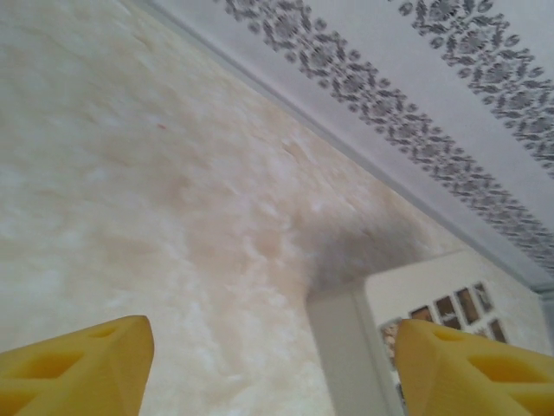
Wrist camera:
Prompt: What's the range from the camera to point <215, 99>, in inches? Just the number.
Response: 15.7

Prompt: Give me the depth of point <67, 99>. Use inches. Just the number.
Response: 11.5

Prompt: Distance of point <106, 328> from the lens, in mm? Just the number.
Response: 83

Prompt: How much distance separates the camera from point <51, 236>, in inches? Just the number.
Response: 9.8

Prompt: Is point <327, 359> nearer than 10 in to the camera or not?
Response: No

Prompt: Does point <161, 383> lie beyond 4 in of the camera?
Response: Yes

